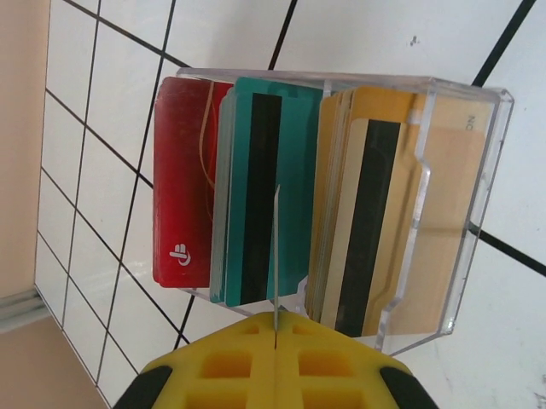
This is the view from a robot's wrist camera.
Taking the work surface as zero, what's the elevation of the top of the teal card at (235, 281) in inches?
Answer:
It reaches 2.7 inches.
